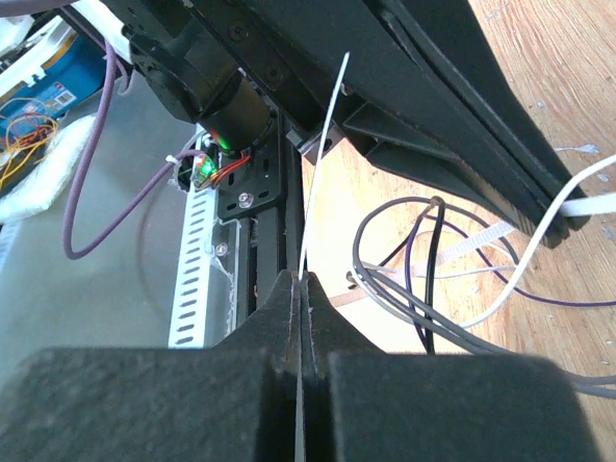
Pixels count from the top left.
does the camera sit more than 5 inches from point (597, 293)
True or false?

true

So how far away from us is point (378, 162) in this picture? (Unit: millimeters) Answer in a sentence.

From where the picture was taken, point (378, 162) is about 157 millimeters away.

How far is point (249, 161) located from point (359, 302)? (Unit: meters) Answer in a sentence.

The direct distance between point (249, 161) and point (359, 302) works out to 0.188 meters.

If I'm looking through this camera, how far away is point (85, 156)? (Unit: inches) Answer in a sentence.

The distance between the lens and point (85, 156) is 12.2 inches.

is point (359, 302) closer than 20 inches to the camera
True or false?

true

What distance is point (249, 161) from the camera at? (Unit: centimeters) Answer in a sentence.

Point (249, 161) appears at a camera distance of 39.9 centimeters.

